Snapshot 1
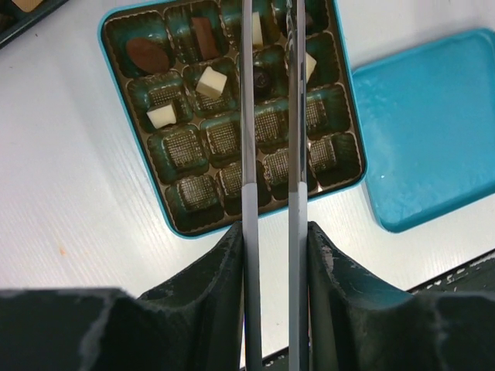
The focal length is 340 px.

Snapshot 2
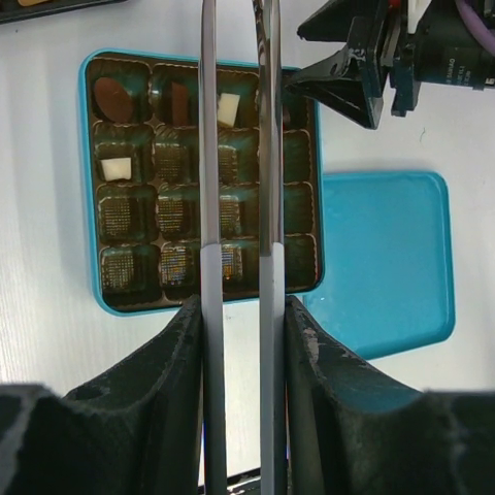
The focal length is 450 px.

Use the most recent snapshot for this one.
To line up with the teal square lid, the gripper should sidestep right.
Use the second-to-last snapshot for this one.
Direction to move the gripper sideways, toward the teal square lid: right.
